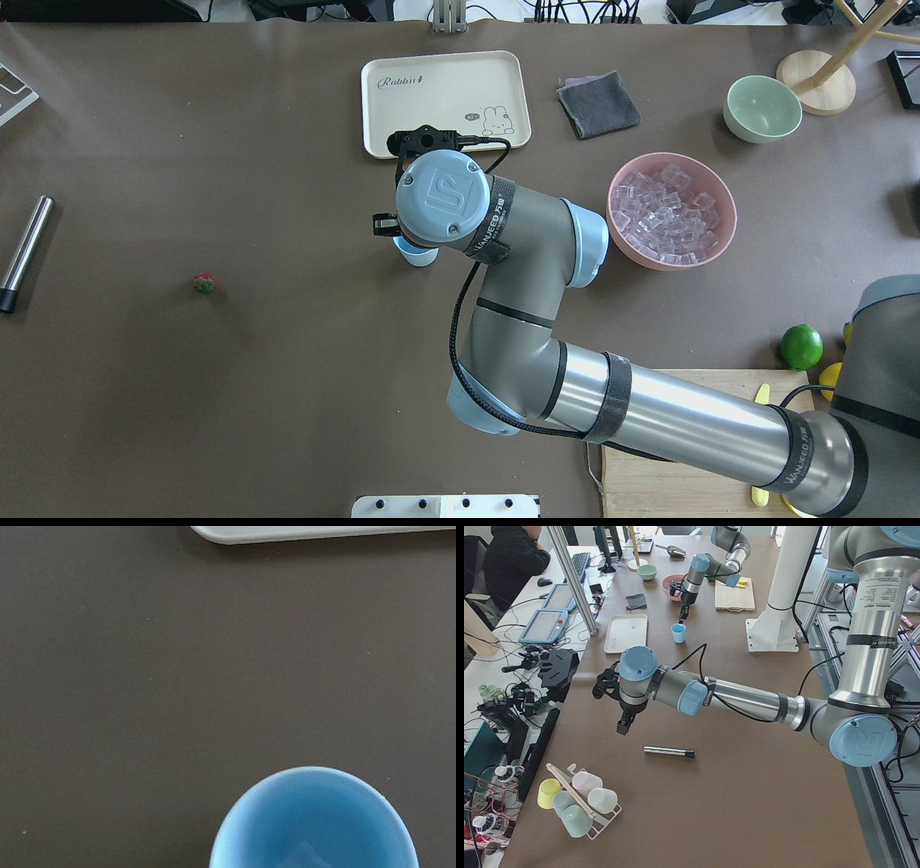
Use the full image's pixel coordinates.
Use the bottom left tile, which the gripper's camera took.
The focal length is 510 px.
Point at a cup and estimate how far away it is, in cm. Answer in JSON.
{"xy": [248, 832], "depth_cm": 21.8}
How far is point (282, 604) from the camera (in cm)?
31.2
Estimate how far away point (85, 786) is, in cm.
29.0
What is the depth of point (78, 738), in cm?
30.0
